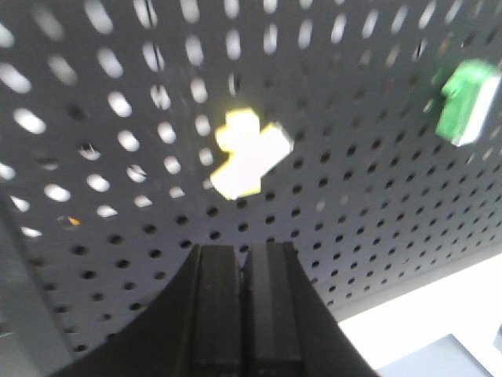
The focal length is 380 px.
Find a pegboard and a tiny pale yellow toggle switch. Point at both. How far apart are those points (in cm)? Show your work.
Pegboard: pixel (119, 89), depth ≈ 14.9 cm
Tiny pale yellow toggle switch: pixel (255, 151), depth ≈ 17.0 cm
Gap across the image ≈ 5.8 cm
Depth gap = 17.0 − 14.9 = 2.1 cm
Straight-line distance = √(gap across the image² + depth gap²) = √(5.8² + 2.1²) = 6.2 cm
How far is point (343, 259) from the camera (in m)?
0.26
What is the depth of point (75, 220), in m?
0.17
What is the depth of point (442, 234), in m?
0.29
